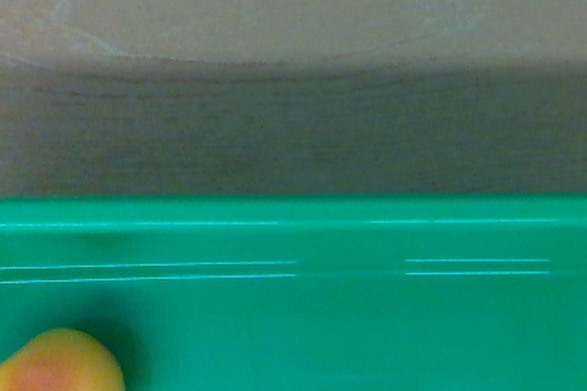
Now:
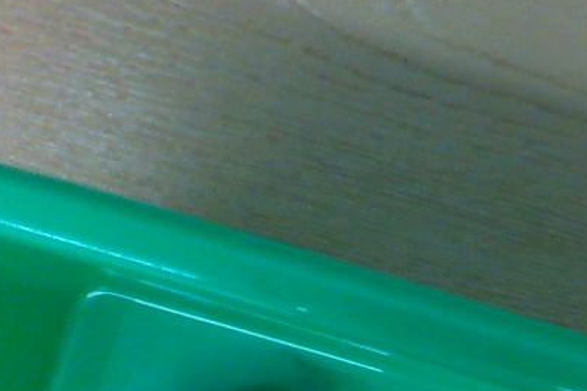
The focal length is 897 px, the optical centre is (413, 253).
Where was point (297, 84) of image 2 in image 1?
[38, 114]
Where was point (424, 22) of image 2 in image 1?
[108, 50]
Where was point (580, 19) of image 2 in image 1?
[208, 20]
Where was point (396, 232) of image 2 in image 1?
[135, 189]
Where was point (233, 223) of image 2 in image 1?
hidden
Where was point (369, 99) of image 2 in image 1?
[89, 109]
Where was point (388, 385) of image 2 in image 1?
[160, 286]
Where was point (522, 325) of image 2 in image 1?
[140, 201]
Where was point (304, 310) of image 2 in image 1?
[25, 227]
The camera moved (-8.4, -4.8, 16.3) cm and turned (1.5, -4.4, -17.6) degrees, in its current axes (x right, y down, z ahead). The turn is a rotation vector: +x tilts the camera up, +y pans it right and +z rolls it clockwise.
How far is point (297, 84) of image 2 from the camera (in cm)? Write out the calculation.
In image 1: (38, 114)
Lens distortion: small
Corrected for the turn = (38, 114) rotated by (-1.5, 4.4, 17.6) degrees = (171, 48)
Parallax in x = 171 - 297 = -126 px
Pixels from centre = 171 - 413 = -242 px
Depth = (focal length * move right - pixels from centre * move ahead) / parallax = (897 * (-8.4) - (-242) * 16.3) / (-126) = (-7534.8 - (-3944.6)) / (-126) = -3590.2 / (-126) = 28.5 cm
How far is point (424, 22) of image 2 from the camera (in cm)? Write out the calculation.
In image 1: (108, 50)
Lens distortion: small
Corrected for the turn = (108, 50) rotated by (-1.5, 4.4, 17.6) degrees = (253, 8)
Parallax in x = 253 - 424 = -171 px
Pixels from centre = 253 - 413 = -160 px
Depth = (focal length * move right - pixels from centre * move ahead) / parallax = (897 * (-8.4) - (-160) * 16.3) / (-171) = (-7534.8 - (-2608)) / (-171) = -4926.8 / (-171) = 28.8 cm
